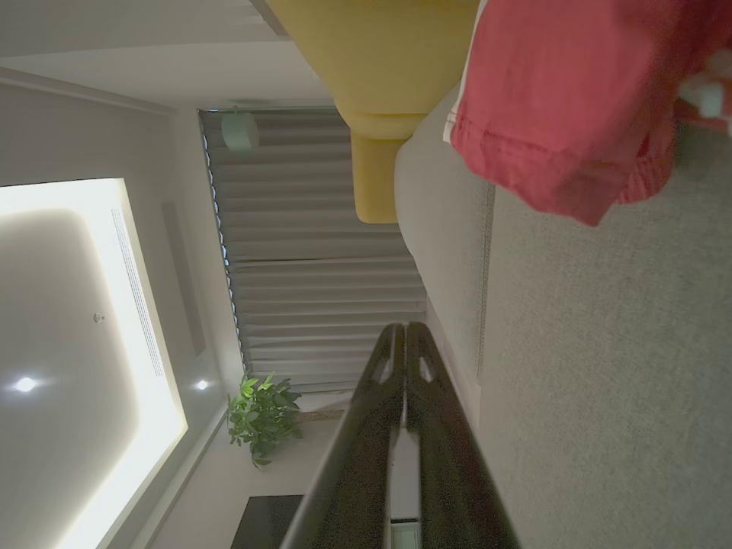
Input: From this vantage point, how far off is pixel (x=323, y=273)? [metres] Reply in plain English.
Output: Estimated at 4.03 meters.
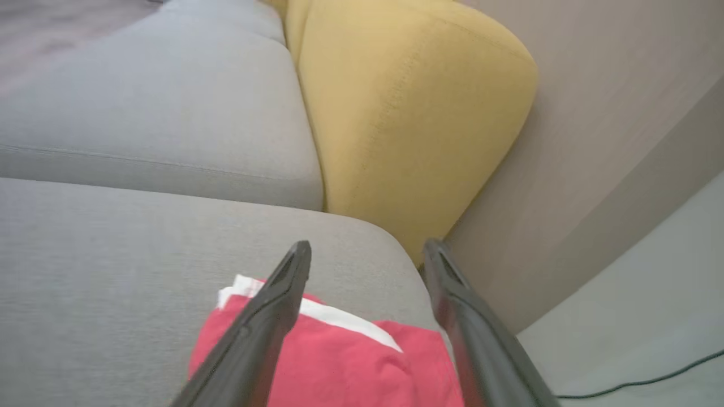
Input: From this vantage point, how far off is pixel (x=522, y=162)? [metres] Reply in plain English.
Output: Estimated at 0.54 meters.
